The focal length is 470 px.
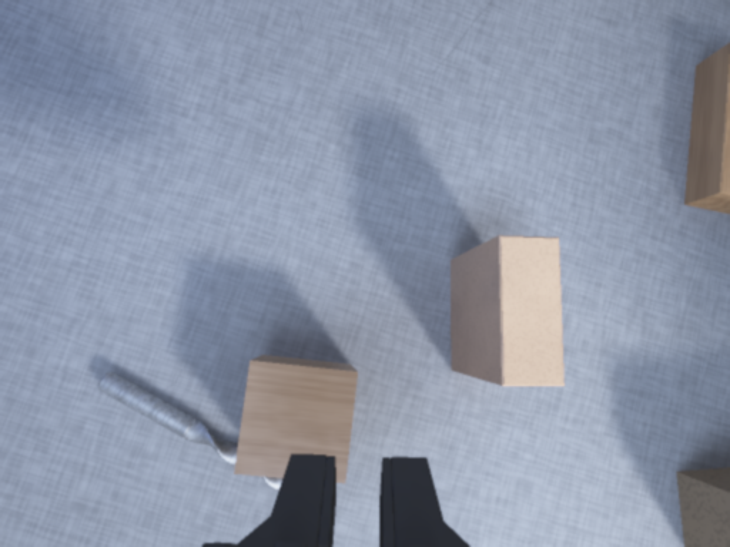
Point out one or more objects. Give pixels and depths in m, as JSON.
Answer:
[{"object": "cube", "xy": [295, 413], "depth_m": 0.208}, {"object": "box", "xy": [508, 312], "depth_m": 0.196}]

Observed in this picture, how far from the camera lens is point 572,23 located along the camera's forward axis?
0.300 metres

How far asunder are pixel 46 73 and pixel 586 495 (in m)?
0.384

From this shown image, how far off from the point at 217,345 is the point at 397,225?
0.394ft

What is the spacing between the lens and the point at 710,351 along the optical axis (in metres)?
0.284

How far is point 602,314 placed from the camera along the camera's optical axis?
0.280 m

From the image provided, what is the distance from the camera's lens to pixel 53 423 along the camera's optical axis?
24.2 centimetres

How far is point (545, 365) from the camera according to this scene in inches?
7.68

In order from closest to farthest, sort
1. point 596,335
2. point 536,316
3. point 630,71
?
point 536,316
point 596,335
point 630,71

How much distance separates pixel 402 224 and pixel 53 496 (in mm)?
231

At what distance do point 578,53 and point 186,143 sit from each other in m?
0.247

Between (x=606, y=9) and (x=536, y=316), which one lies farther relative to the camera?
(x=606, y=9)

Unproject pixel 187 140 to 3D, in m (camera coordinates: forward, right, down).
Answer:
(0.266, -0.100, -0.075)

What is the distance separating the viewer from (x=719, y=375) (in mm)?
283

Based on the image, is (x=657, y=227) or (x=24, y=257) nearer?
(x=24, y=257)

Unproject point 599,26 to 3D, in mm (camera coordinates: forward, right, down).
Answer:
(302, 150, -159)

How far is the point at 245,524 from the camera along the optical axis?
24.6cm

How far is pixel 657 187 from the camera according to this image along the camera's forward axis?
0.293 meters
